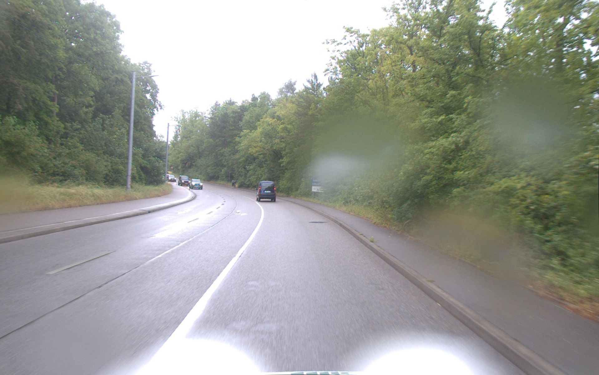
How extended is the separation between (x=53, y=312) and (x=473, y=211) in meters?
8.71

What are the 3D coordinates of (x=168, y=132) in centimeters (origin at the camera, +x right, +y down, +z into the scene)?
(-1952, -716, 7222)

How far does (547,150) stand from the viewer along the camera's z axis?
10103 millimetres

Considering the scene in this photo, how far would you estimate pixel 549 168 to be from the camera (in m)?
9.05

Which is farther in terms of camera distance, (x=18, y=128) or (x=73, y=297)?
(x=18, y=128)

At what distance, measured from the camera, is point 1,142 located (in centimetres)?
2227

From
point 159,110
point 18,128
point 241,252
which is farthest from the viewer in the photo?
point 159,110

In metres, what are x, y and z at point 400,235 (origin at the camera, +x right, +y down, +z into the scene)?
(2.85, 1.44, 14.95)

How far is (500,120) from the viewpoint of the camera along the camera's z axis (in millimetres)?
13707

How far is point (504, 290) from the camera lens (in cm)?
698

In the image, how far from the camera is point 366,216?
74.8 ft

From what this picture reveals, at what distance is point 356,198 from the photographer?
102ft

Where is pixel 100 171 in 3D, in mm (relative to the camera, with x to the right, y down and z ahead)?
(-12850, -763, 31821)

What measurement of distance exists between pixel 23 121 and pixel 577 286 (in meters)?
28.3

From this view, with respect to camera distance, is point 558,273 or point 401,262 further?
point 401,262

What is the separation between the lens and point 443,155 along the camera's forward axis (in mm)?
14829

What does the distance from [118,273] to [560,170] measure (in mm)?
7815

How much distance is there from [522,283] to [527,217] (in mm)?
1640

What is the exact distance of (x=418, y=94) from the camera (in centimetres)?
1905

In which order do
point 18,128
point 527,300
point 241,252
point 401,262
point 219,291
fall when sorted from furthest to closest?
point 18,128
point 241,252
point 401,262
point 219,291
point 527,300

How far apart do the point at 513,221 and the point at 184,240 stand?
28.6ft

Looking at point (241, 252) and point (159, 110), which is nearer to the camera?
point (241, 252)

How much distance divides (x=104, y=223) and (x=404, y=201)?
35.6 feet
